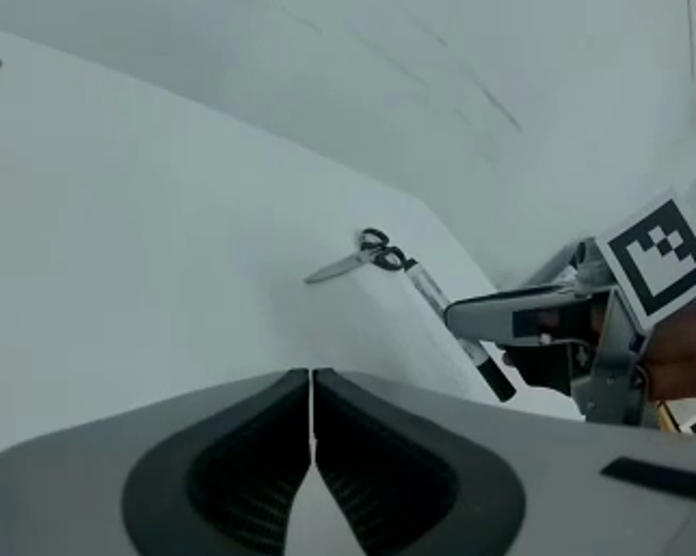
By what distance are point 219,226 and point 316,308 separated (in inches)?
4.14

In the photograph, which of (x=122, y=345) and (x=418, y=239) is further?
(x=418, y=239)

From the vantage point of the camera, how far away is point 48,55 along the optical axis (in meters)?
0.227

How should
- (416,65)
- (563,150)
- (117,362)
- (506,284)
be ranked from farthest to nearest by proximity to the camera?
(506,284), (563,150), (416,65), (117,362)

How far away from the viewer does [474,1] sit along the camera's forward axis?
57.3cm

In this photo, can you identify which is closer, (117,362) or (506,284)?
(117,362)

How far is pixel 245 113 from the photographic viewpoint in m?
0.599

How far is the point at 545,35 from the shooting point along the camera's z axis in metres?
0.709

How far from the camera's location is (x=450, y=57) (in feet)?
2.209

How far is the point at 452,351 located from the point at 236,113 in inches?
23.12

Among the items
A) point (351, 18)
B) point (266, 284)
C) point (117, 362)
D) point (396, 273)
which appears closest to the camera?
point (117, 362)

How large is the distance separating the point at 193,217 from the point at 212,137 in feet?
0.527

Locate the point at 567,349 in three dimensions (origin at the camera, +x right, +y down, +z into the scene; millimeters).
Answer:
(170, 60, 239)

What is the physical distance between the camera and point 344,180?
507 millimetres

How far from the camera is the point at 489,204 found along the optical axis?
120.1 cm

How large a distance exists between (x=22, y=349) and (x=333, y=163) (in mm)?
508

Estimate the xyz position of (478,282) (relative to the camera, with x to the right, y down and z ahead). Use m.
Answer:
(0.229, 0.012, 0.569)

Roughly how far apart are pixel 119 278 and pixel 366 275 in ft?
0.777

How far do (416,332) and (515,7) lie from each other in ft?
2.791

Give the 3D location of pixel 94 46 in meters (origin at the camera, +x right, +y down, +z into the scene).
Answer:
(-0.441, -0.387, 0.373)

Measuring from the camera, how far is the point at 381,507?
8.5 cm

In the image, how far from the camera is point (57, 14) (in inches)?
11.87

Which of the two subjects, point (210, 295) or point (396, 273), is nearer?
point (210, 295)
